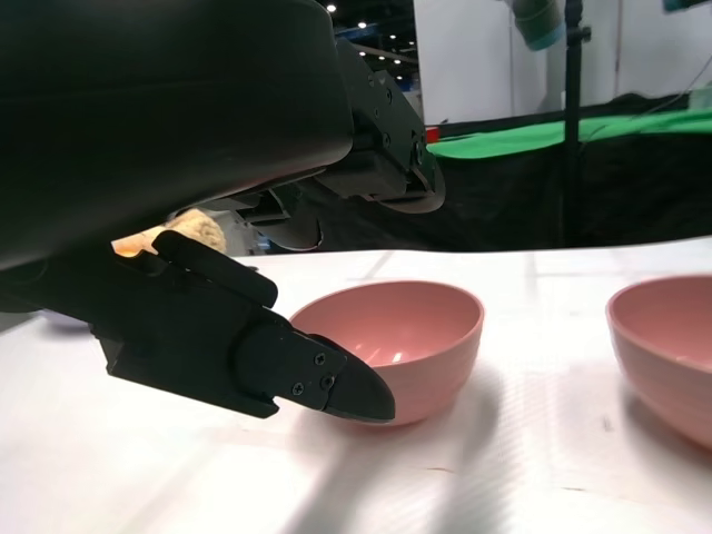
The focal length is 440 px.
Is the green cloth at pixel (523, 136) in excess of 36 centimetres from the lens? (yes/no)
Yes.
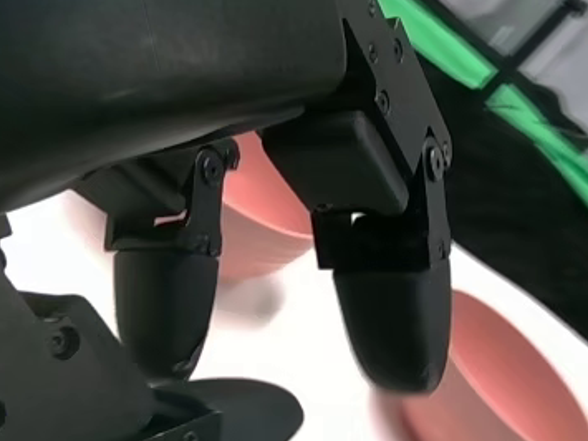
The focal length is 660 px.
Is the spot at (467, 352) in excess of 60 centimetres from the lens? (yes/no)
No.
